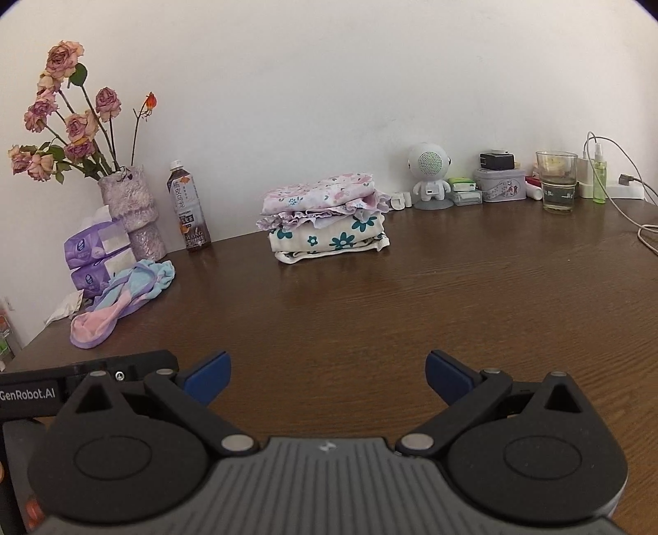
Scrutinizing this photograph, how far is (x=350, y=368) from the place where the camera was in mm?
228

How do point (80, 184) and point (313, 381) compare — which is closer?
point (313, 381)

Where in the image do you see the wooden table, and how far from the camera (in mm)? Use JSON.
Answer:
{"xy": [411, 309], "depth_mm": 281}

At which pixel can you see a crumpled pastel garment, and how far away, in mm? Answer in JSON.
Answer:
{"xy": [123, 296], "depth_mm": 398}

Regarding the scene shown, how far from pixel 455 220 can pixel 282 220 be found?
11.25 inches

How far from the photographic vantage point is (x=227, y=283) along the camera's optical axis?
17.02 inches

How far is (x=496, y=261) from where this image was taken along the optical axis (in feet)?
1.073

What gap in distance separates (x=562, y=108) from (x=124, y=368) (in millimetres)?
878

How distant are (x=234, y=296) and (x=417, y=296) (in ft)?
0.753

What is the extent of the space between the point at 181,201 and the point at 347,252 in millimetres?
404

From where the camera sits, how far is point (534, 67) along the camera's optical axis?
1.499 feet

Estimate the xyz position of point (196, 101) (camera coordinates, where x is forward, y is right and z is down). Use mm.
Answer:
(565, -299, -401)

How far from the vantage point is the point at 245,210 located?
66.8cm

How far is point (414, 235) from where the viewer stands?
0.454 meters

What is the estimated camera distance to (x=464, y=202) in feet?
1.812

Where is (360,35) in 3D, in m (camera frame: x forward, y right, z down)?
(0.486, 0.064, -0.504)

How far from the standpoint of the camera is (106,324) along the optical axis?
35.8 centimetres

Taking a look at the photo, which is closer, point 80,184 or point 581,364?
point 581,364
